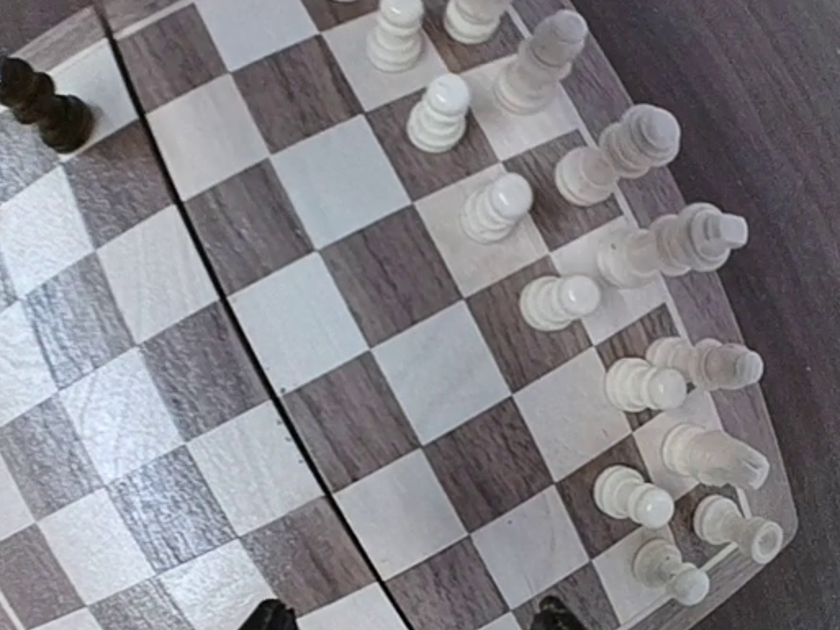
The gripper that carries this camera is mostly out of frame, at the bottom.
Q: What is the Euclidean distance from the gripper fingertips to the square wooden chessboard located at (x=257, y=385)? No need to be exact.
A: 3 inches.
